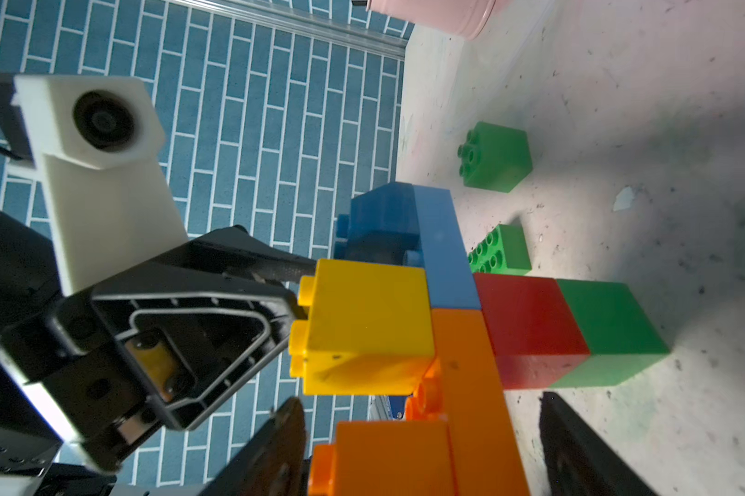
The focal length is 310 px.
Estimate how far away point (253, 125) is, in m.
0.708
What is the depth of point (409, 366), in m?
0.094
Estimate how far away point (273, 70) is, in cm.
72.5
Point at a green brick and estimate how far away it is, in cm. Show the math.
Location: (499, 255)
Endpoints: (475, 247), (527, 250)
Size in the image = √((527 − 475)² + (250 − 247)²) = 52 px
True size ≈ 3.7 cm
Distance = focal length × true size ÷ size in the image = 310 × 3.7 ÷ 52 = 22.1 cm
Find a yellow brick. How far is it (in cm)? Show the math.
Location: (361, 345)
Endpoints: (292, 327), (431, 327)
Size in the image = 431 − 292 = 139 px
True size ≈ 4.2 cm
Distance = focal length × true size ÷ size in the image = 310 × 4.2 ÷ 139 = 9.4 cm
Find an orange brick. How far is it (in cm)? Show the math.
Location: (389, 458)
Endpoints: (312, 458), (449, 458)
Size in the image = 449 − 312 = 137 px
True size ≈ 3.2 cm
Distance = focal length × true size ÷ size in the image = 310 × 3.2 ÷ 137 = 7.2 cm
